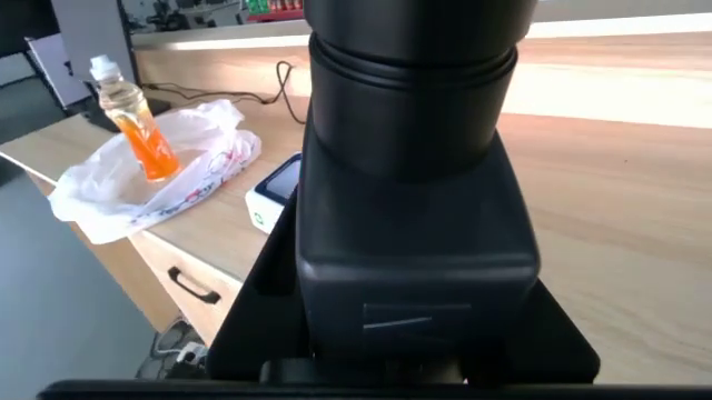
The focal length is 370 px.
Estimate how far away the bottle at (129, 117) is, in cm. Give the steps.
Physical size: about 5.5 cm
Opposite edges: (118, 125), (147, 107)
Size in the image = sqrt((147 - 118)^2 + (125 - 107)^2) = 34 px
Depth = focal length * physical size / size in the image = 370 * 5.5 / 34 = 59.9 cm
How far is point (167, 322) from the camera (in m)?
1.585
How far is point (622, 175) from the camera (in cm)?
43.1
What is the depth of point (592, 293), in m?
0.318
